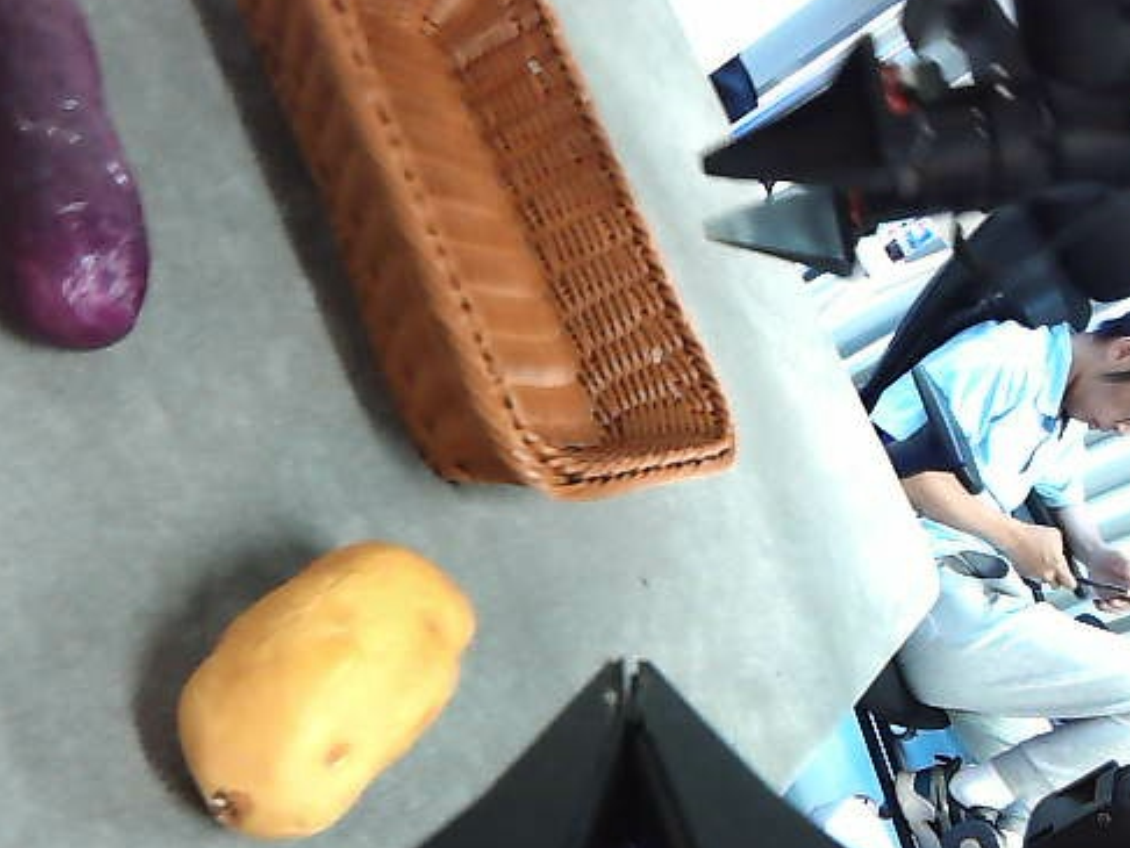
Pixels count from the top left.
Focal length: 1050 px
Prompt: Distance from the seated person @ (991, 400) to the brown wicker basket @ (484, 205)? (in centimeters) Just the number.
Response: 145.2

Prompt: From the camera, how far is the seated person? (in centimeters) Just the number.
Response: 179.8

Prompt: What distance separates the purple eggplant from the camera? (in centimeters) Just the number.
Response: 27.9

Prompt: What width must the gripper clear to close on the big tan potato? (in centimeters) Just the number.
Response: 5.4

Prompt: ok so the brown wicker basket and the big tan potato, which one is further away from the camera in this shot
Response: brown wicker basket

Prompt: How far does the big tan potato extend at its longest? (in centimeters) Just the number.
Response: 8.4

